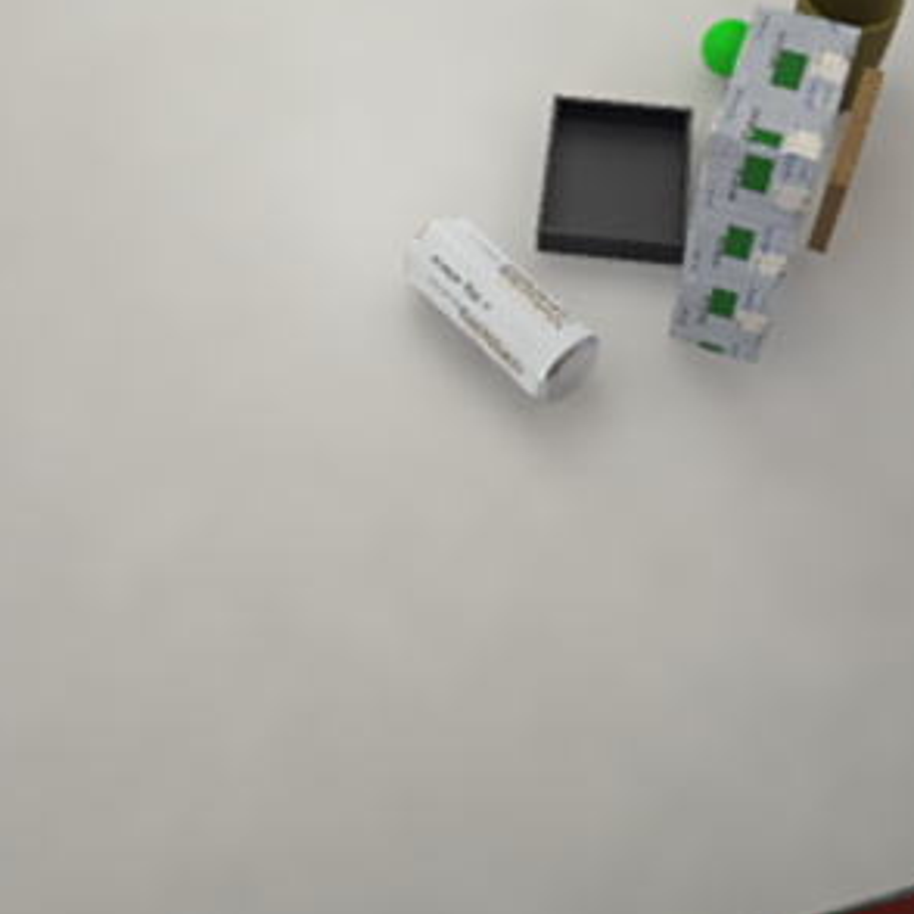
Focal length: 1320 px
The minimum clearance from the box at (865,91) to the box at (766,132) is 1 centimeter.
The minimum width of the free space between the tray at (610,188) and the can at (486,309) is 3 centimeters.
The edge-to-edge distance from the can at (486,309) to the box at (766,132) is 5 centimeters.
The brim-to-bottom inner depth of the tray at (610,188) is 2 centimeters.
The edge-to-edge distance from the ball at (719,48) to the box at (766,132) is 12 centimeters.
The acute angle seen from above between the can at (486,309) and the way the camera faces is 39°.
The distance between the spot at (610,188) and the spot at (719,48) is 14 centimeters.
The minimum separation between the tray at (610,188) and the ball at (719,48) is 5 centimeters.
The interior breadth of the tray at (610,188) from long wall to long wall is 9 centimeters.
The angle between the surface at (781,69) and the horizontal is 0°.
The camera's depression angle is 62°.
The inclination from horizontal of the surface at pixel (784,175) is 90°.
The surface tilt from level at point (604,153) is 0°.
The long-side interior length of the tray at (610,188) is 12 centimeters.
